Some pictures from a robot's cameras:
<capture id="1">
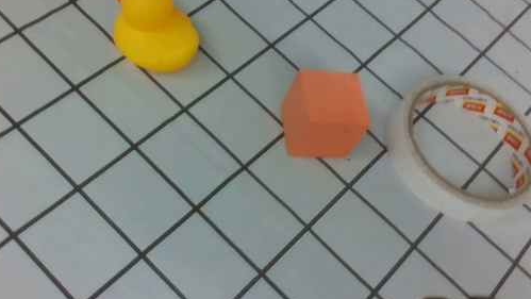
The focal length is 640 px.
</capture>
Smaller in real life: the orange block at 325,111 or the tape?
the orange block

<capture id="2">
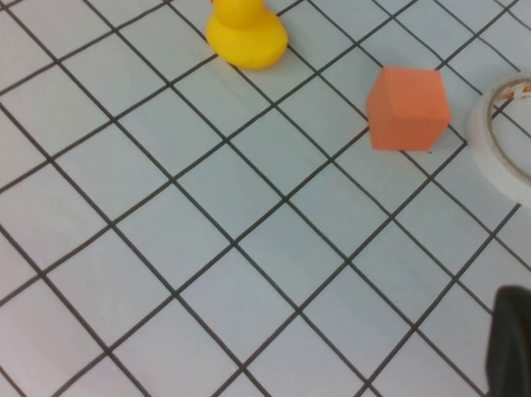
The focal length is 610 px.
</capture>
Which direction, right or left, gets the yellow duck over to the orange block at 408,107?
right

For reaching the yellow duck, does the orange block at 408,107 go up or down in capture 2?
up

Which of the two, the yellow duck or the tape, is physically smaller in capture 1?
the yellow duck

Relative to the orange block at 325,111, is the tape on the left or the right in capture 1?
right

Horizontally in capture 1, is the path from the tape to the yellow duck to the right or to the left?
left

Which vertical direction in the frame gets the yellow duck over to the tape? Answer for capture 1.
down

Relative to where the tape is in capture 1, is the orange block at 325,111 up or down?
up

